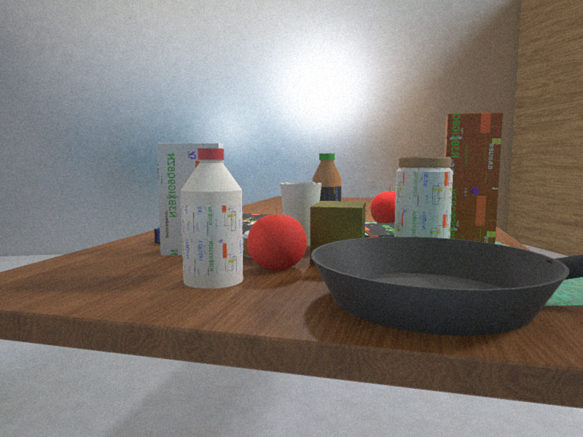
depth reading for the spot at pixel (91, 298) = 46.4 centimeters
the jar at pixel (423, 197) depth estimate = 60.8 centimeters
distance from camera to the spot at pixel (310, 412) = 148.9 centimeters
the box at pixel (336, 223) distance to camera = 60.2 centimeters
